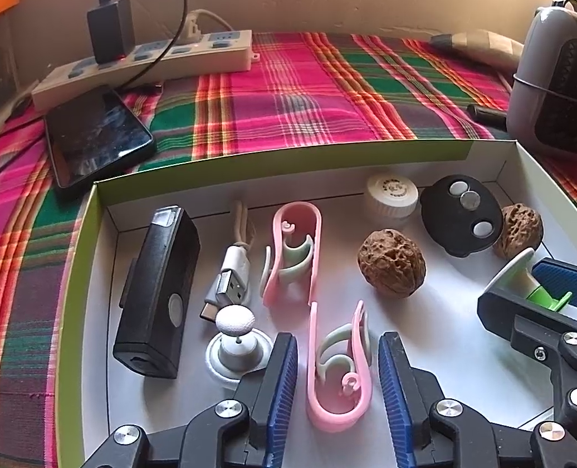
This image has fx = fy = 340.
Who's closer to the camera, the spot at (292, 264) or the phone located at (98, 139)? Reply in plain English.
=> The spot at (292, 264).
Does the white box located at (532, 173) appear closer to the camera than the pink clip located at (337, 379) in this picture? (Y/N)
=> N
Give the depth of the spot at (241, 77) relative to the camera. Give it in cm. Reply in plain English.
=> It's about 30.2cm away.
